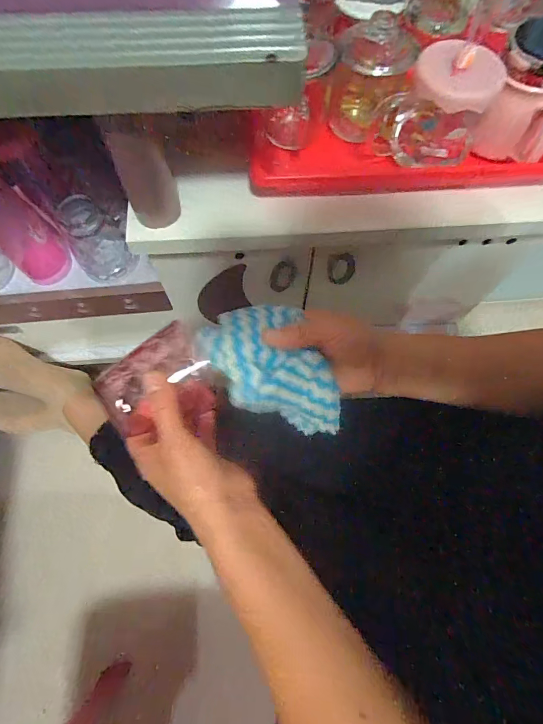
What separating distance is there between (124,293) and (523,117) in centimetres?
53.8

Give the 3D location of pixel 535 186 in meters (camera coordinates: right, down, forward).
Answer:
(0.307, -0.204, 0.435)

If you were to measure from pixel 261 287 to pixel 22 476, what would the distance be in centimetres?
55.1

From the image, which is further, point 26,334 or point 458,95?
point 26,334

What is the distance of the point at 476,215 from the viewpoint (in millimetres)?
461

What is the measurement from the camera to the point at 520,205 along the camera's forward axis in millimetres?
443

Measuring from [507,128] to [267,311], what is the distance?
34.9cm

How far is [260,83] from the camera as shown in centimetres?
37.5

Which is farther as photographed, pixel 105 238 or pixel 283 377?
pixel 105 238

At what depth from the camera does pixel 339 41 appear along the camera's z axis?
0.39 meters

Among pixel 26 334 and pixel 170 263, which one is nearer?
pixel 170 263

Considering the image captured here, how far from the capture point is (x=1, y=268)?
0.57m

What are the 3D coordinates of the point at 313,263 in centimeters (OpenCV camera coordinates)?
(5.9, -13.9, 53.0)

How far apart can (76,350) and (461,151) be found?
26.20 inches

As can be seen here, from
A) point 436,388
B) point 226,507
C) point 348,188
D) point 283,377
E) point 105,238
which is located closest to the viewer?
point 226,507

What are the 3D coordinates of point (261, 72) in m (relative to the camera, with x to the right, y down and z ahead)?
(-0.010, -0.281, 0.365)

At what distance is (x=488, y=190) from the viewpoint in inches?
17.68

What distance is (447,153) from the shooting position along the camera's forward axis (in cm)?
44.1

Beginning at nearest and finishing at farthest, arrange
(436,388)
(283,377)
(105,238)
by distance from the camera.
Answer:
(283,377)
(436,388)
(105,238)

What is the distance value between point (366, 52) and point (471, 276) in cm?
38.4

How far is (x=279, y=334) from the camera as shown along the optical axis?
12.25 inches

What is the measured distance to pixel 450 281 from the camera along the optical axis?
2.111ft

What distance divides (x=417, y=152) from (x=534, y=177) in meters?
0.13
